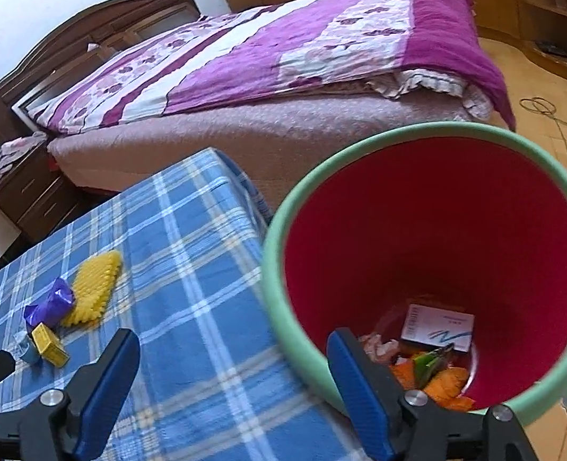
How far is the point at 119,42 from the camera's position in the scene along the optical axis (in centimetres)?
184.7

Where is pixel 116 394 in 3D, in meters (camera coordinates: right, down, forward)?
(-0.050, 0.050, 0.081)

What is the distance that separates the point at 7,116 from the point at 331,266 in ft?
6.89

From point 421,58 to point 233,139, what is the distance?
1.531ft

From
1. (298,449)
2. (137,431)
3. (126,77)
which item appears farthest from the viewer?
(126,77)

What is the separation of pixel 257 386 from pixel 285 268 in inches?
3.05

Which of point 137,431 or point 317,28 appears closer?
point 137,431

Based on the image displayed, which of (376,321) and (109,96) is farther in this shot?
(109,96)

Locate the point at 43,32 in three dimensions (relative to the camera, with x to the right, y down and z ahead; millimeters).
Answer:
(-1500, -1374, 1415)

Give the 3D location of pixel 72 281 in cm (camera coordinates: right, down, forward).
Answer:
(-23.7, 5.7, 31.0)

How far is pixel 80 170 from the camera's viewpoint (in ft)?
4.36

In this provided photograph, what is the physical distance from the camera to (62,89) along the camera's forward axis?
61.73 inches

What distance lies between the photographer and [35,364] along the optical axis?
235 mm

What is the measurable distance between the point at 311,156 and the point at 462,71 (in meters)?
0.36

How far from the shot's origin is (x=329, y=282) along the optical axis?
1.016ft

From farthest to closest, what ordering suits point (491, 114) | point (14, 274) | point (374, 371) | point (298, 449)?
point (491, 114) → point (14, 274) → point (298, 449) → point (374, 371)

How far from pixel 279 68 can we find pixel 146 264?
59.3 cm

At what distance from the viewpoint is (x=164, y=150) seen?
0.92 m

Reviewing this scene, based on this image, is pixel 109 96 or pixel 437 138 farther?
pixel 109 96

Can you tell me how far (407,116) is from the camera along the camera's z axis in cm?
53.6

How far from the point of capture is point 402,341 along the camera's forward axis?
1.179ft

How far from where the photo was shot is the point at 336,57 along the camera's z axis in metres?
0.61

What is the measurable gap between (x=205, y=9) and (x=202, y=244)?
10.577 ft
